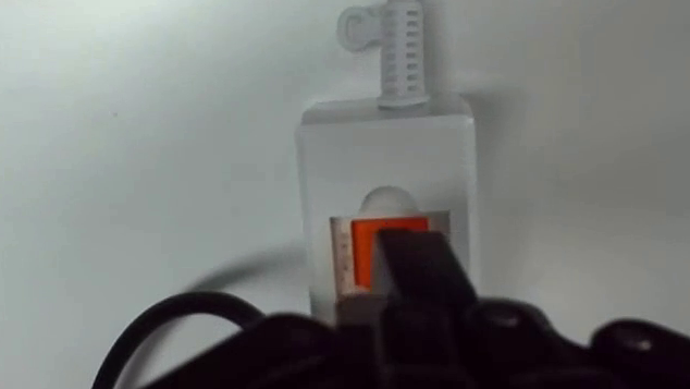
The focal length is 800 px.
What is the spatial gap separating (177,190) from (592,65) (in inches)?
5.33

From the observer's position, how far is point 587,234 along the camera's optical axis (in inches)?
10.26

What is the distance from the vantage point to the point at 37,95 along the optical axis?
25.6cm

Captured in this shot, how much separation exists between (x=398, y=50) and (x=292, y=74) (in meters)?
0.038

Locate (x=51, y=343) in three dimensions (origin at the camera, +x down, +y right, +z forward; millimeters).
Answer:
(54, -107, 282)

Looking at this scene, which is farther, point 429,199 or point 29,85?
point 29,85

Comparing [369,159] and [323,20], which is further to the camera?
[323,20]

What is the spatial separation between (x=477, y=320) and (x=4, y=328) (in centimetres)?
21.1

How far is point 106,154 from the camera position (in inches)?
10.28

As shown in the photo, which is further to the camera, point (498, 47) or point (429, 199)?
point (498, 47)

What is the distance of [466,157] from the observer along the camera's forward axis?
0.724ft

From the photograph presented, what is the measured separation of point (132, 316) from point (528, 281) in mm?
136

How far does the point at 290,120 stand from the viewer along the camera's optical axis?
0.837ft

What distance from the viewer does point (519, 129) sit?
253 millimetres

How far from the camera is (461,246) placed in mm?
226

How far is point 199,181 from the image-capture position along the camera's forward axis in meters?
0.262

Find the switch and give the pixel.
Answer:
(368, 248)

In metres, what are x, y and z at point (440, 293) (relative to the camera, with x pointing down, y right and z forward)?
(0.017, 0.016, 0.141)
